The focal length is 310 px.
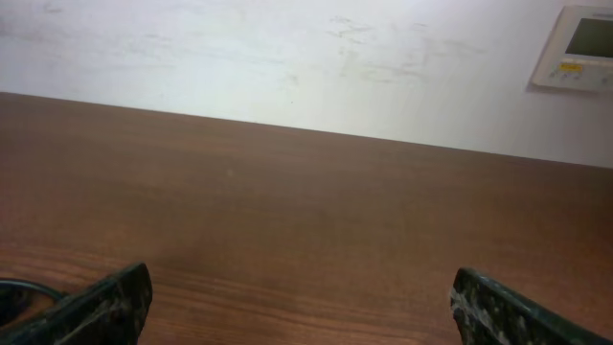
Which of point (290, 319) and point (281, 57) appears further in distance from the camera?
point (281, 57)

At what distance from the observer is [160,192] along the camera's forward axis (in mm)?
405

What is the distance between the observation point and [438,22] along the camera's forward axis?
510mm

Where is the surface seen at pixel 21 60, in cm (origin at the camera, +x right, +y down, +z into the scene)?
(-56.8, -22.1, 62.0)

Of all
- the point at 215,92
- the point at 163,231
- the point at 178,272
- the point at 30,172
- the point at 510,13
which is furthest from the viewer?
the point at 215,92

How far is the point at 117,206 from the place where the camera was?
0.372 m

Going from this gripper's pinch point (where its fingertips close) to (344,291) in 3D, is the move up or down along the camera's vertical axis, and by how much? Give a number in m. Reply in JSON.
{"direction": "down", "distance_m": 0.080}

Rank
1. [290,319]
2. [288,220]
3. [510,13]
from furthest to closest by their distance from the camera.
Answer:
[510,13], [288,220], [290,319]

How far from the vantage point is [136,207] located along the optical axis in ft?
1.232

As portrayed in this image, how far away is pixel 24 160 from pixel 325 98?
0.482 metres

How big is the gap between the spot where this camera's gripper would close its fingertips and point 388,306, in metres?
0.226

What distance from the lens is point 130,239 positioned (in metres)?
0.329

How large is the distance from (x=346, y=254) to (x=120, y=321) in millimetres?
281

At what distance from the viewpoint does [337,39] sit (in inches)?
21.24

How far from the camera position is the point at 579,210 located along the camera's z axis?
18.13 inches

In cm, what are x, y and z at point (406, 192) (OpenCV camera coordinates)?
(15.2, 3.1, 46.1)

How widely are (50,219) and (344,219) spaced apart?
1.105 ft

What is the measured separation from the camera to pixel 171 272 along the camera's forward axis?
0.975ft

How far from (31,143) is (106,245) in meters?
0.306

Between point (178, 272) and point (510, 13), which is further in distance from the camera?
point (510, 13)

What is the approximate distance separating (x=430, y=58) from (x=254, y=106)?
1.098 feet

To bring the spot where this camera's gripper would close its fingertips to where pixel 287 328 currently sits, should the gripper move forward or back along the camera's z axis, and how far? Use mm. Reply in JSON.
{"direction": "forward", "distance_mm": 164}

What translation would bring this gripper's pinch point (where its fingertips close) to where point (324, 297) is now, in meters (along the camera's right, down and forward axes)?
(0.019, 0.083, 0.194)

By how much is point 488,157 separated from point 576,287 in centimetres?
31.3

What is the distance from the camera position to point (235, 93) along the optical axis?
0.607 m

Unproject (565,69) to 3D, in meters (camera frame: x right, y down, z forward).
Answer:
(0.436, -0.169, 0.514)

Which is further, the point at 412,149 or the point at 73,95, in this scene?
the point at 73,95
